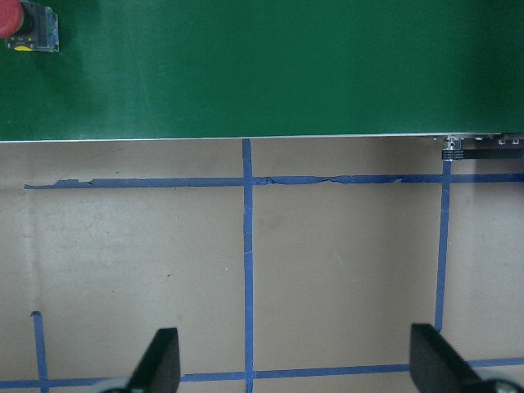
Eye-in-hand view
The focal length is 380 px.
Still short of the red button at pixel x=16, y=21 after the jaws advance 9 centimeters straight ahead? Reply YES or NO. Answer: YES
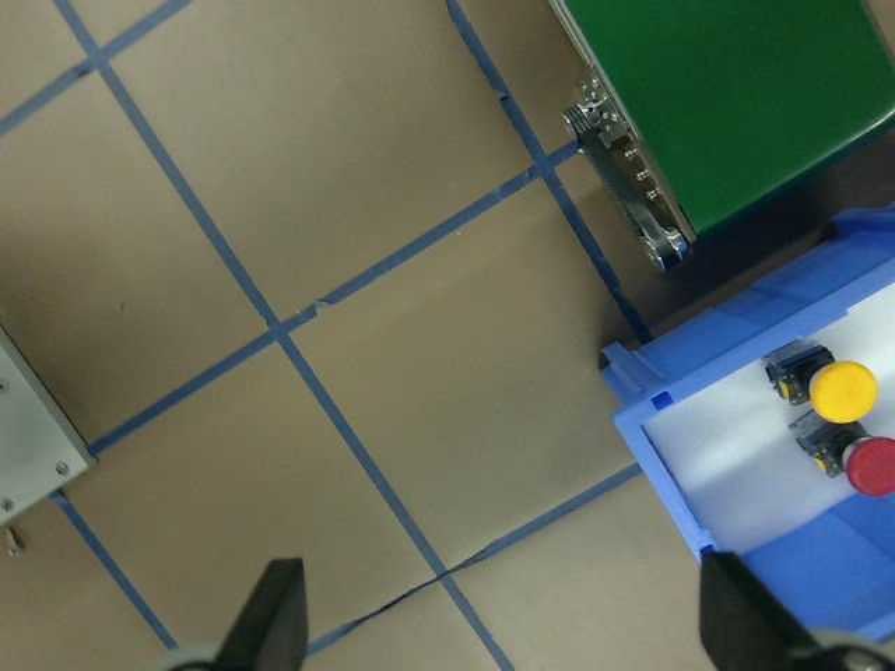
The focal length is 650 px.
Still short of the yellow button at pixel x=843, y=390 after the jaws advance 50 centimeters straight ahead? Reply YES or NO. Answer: NO
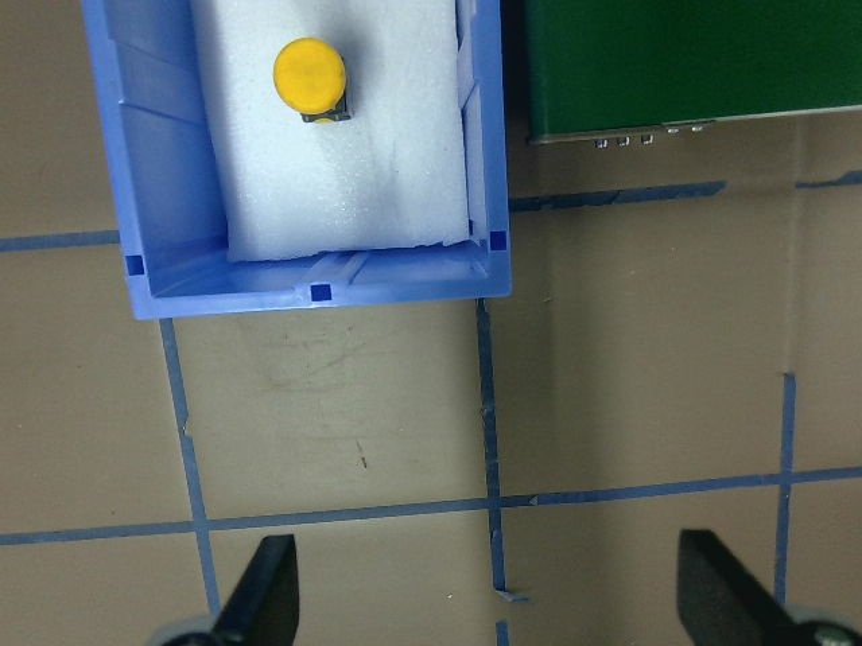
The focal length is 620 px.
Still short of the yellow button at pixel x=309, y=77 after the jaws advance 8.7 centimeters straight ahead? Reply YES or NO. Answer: YES
